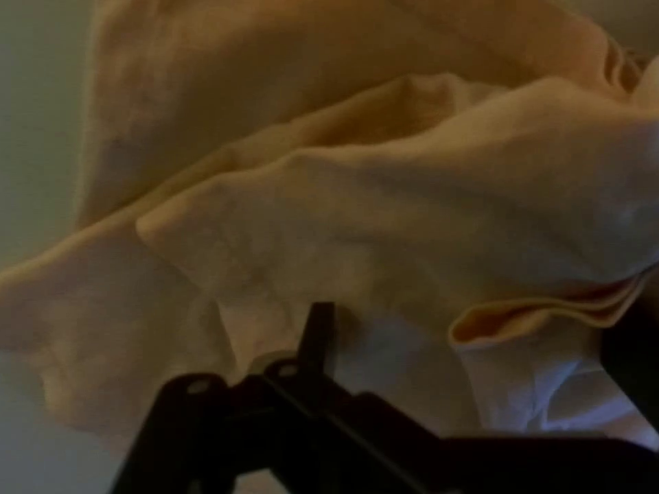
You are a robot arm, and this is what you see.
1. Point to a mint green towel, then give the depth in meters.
I don't see a mint green towel.
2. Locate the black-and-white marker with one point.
I can't tell, because I don't see any black-and-white marker.
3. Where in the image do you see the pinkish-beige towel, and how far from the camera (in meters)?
[428, 199], 0.123 meters
